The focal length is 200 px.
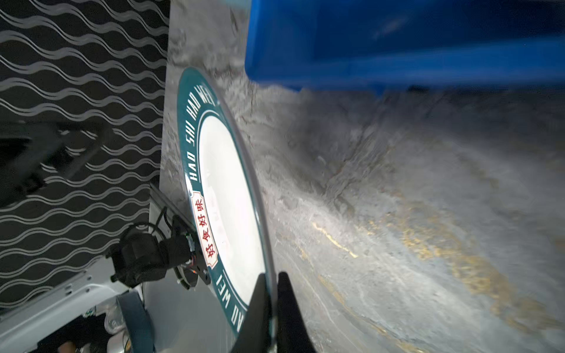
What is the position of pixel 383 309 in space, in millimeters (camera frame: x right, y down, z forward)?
(119, 139, 212)

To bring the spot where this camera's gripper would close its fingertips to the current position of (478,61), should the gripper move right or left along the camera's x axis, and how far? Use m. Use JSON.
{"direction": "right", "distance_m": 0.095}

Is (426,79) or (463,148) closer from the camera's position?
(426,79)

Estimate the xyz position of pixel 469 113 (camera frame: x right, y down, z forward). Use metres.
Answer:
(0.161, -0.044, 0.162)

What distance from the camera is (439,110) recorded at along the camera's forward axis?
0.174m

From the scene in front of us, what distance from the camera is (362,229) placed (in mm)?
222

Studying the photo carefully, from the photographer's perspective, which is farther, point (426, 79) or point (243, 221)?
point (243, 221)

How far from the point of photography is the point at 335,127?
0.237 meters

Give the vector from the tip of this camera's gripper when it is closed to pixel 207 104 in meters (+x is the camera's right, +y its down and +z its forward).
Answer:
(-0.041, -0.091, 0.034)

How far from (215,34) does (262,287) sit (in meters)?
0.444

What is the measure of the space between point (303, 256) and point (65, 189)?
0.637m

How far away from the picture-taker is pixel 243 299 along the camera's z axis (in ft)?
0.484

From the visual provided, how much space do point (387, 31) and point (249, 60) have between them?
138mm

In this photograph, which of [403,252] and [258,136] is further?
[258,136]

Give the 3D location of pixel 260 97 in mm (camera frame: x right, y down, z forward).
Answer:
(-20, -110, 317)

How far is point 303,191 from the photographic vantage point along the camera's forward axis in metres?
0.271

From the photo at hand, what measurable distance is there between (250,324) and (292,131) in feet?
0.782

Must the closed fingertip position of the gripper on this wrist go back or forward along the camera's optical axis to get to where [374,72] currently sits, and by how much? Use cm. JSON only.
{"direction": "forward", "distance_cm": 2.4}

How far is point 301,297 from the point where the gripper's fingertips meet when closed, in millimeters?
224

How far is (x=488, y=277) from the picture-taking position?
0.159 m

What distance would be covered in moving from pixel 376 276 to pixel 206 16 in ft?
1.686

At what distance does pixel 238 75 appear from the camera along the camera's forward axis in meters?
0.351

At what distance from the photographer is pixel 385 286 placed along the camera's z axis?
0.209 m

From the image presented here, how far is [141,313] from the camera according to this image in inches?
29.10

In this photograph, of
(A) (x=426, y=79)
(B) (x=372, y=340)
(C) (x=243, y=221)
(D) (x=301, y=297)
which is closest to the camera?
(A) (x=426, y=79)

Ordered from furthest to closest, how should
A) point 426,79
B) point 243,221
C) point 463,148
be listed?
point 463,148 → point 243,221 → point 426,79

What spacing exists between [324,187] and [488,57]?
17.9cm
